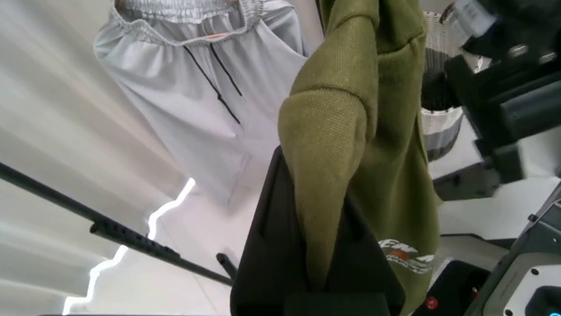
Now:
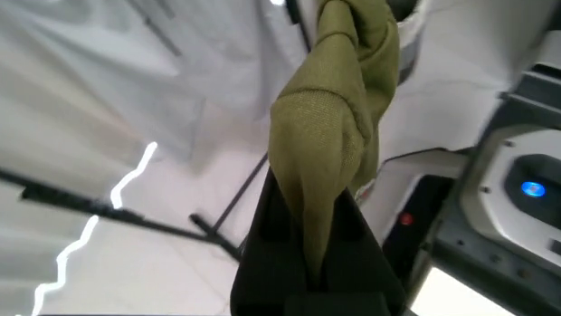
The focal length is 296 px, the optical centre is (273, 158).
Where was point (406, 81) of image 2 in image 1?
[445, 156]
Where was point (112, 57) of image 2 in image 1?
[183, 118]
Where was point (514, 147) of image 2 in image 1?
[539, 276]
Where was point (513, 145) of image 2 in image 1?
[539, 274]
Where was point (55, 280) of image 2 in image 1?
[85, 294]
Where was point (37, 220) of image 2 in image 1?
[82, 235]
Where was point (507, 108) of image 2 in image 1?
[535, 232]
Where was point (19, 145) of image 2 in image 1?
[83, 167]
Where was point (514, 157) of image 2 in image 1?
[539, 286]
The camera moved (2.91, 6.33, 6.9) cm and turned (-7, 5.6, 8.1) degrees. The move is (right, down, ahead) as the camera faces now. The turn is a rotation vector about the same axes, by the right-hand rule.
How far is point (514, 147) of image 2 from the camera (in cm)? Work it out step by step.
Match in image 1: (539, 276)
Lens distortion: small
With the camera's turn undone = (539, 276) rotated by (7, -5.6, -8.1) degrees = (494, 197)
Parallax in y = 197 - 147 = 50 px
Pixels from centre = 197 - 158 = 39 px
Depth = (focal length * move down - pixels from centre * move ahead) / parallax = (296 * 6.33 - 39 * 6.9) / 50 = (1873.68 - 269.1) / 50 = 1604.58 / 50 = 32.1 cm
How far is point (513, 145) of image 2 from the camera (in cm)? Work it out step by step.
Match in image 1: (539, 274)
Lens distortion: small
With the camera's turn undone = (539, 274) rotated by (7, -5.6, -8.1) degrees = (494, 195)
Parallax in y = 195 - 145 = 50 px
Pixels from centre = 195 - 158 = 37 px
Depth = (focal length * move down - pixels from centre * move ahead) / parallax = (296 * 6.33 - 37 * 6.9) / 50 = (1873.68 - 255.3) / 50 = 1618.38 / 50 = 32.4 cm
